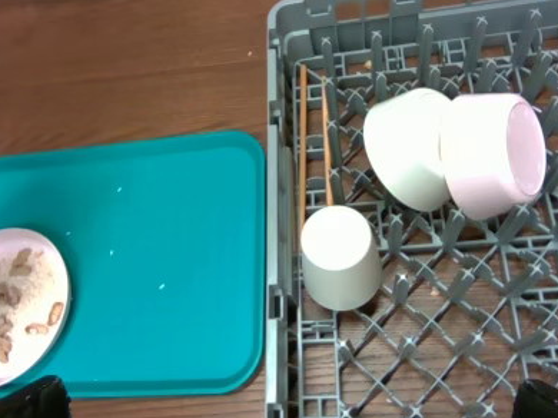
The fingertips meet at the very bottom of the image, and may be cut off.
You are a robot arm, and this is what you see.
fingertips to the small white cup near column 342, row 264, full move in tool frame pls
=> It's 1.6 inches right, 4.0 inches down and 9.7 inches forward.
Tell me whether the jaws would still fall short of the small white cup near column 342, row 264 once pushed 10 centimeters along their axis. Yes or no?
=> Yes.
